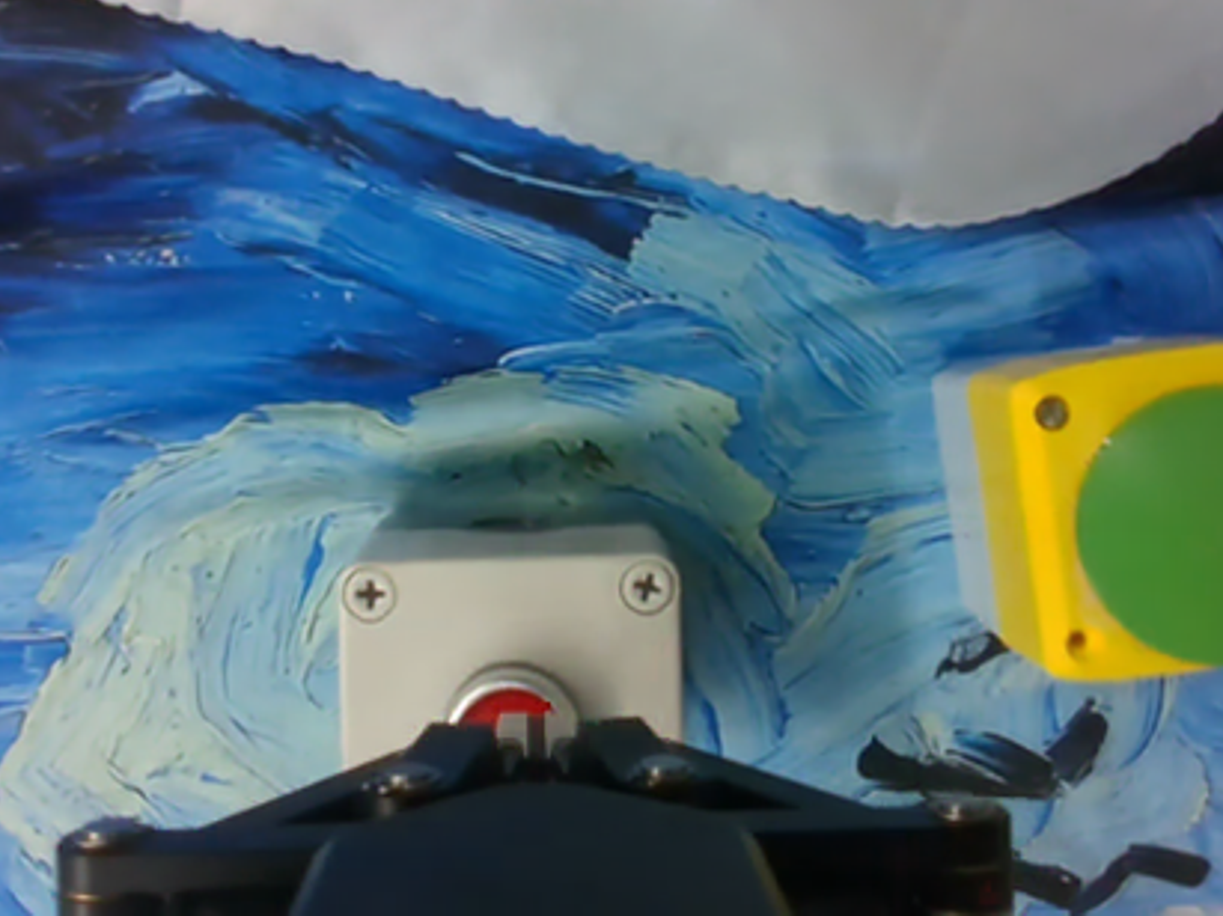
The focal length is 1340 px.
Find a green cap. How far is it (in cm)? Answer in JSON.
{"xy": [1221, 513], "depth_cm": 28.6}
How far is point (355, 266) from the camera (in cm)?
36.4
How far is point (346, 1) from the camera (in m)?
0.35
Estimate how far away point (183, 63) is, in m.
0.36
